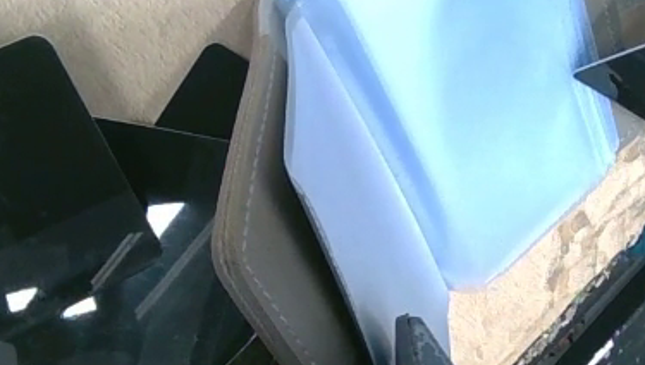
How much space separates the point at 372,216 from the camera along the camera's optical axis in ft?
0.48

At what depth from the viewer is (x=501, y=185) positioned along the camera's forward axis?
194 millimetres

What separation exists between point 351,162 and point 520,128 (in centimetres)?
6.6

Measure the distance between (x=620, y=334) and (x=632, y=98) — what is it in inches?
4.08

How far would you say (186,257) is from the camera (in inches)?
7.02

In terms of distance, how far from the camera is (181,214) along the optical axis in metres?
0.17

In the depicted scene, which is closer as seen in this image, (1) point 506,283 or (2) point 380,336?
(2) point 380,336

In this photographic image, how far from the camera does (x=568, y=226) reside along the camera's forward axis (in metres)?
0.23

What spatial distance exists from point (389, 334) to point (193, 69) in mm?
70

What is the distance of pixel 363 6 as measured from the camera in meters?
0.16

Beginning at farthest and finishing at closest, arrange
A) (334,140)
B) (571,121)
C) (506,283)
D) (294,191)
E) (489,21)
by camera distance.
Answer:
(506,283)
(571,121)
(489,21)
(334,140)
(294,191)

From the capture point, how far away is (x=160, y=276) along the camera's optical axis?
17.8cm

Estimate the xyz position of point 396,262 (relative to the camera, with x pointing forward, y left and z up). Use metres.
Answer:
(0.154, -0.016, -0.017)

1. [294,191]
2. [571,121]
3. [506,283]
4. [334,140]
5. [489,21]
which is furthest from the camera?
[506,283]

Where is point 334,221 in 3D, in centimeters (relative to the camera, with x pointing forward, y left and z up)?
(12.6, -0.2, -0.7)

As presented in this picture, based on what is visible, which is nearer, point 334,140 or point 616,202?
point 334,140

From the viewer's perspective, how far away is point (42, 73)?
138 millimetres

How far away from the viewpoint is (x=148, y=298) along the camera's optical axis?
17.9 cm

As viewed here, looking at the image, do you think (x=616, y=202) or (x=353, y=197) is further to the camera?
(x=616, y=202)

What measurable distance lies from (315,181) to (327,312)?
2.2cm

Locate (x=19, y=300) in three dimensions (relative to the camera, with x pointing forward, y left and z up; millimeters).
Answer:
(155, 61, -24)

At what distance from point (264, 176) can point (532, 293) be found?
0.15m

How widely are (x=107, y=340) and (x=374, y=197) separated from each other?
77 millimetres
